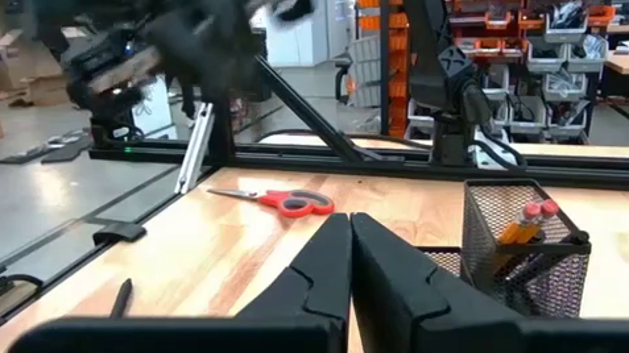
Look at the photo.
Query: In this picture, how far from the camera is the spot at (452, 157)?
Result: It's 590 millimetres away.
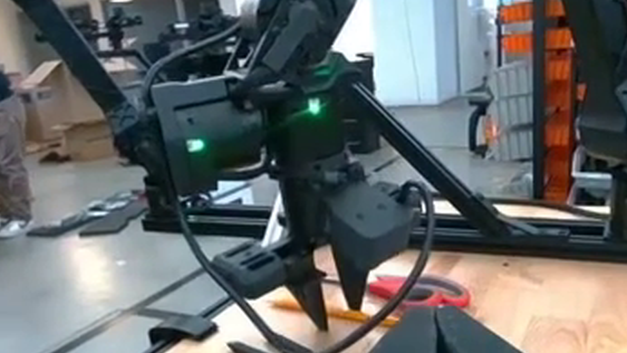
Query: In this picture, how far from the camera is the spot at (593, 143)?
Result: It's 543 millimetres away.
